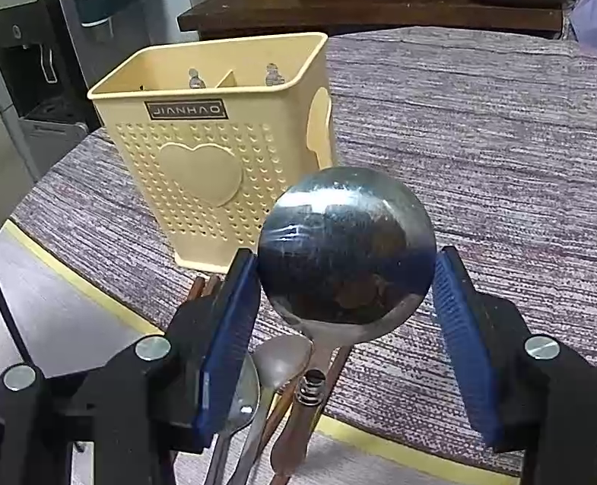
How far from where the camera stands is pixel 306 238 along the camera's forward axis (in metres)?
0.116

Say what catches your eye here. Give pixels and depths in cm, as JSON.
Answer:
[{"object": "large steel spoon", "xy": [347, 255], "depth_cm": 11.4}, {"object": "holder", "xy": [209, 144], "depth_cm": 25.5}, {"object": "purple striped cloth", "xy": [574, 198], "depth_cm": 32.1}]

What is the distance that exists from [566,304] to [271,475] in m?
0.204

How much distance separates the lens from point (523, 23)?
639mm

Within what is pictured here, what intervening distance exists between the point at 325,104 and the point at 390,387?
0.556 feet

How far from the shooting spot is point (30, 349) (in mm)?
323

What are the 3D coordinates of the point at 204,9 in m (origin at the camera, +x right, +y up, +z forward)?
(-0.216, 0.497, 0.917)

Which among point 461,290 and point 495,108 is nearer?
point 461,290

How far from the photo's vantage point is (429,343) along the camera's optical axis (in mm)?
273

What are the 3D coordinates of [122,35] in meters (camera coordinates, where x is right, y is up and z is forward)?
(-0.436, 0.470, 0.984)

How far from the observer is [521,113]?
16.26 inches

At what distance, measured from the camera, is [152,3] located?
0.995 meters

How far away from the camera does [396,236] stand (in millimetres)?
115

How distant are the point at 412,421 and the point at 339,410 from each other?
0.041 meters

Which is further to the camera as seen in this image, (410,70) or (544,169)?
(410,70)

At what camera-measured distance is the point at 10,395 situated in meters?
0.069

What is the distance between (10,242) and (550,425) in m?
0.499
